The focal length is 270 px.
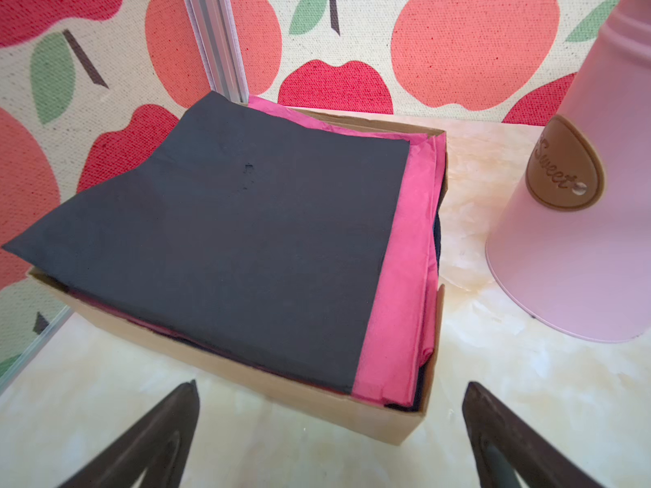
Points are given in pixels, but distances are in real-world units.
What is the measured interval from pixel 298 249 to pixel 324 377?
0.07 meters

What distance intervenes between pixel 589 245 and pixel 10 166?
373mm

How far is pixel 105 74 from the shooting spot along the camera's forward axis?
0.26 m

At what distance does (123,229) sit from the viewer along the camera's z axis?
0.16m

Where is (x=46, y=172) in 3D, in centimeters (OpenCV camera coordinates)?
(-22.7, -5.5, 22.4)

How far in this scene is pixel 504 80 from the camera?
0.35 meters

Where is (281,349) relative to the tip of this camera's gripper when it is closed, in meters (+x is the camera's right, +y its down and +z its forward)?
(-0.020, -0.004, 0.031)

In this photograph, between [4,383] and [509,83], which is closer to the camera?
[4,383]

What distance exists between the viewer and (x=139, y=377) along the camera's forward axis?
167 mm

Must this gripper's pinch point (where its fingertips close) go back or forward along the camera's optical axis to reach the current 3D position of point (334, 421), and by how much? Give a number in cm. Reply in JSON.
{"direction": "forward", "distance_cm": 4.4}

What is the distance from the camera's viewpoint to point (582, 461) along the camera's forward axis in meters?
0.13

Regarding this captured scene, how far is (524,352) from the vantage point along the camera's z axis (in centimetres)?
16.7

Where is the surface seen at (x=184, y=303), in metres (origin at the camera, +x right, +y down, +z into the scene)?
(-0.070, 0.028, 0.138)

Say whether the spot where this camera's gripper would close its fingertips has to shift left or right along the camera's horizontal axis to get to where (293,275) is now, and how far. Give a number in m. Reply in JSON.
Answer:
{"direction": "left", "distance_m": 0.018}

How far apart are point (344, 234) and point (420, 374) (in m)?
0.09

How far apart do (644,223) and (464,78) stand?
1.039ft

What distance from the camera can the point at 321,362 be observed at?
122 mm

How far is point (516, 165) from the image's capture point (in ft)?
0.94

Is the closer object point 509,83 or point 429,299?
point 429,299

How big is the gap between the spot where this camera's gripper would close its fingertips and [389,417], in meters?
0.03

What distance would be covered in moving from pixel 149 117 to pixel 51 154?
0.11 m

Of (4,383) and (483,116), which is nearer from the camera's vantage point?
(4,383)

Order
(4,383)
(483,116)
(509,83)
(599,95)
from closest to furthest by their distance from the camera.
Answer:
(599,95), (4,383), (509,83), (483,116)

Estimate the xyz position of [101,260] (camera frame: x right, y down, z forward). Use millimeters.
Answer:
(-120, 8, 149)

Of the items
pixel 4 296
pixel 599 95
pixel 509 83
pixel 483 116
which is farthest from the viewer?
pixel 483 116

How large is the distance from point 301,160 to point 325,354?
0.15m

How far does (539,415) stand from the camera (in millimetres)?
146
